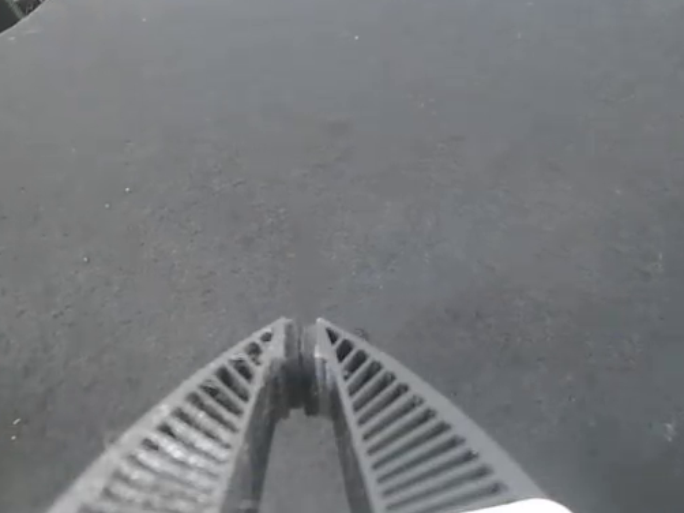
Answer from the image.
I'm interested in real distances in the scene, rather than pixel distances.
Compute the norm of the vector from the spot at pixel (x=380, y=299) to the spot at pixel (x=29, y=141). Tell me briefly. Somewhere around 22.5 centimetres.
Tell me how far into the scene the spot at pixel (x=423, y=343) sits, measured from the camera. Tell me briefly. Depth: 20.1 centimetres.
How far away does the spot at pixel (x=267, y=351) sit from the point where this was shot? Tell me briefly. 12.8 centimetres from the camera.
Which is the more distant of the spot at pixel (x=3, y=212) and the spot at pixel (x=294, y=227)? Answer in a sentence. My answer is the spot at pixel (x=3, y=212).
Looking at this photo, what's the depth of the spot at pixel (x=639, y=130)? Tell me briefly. Around 22.5 centimetres.
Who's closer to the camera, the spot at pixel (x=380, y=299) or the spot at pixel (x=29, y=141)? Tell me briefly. The spot at pixel (x=380, y=299).
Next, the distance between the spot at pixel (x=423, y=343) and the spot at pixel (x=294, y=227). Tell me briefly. Approximately 7.6 centimetres.
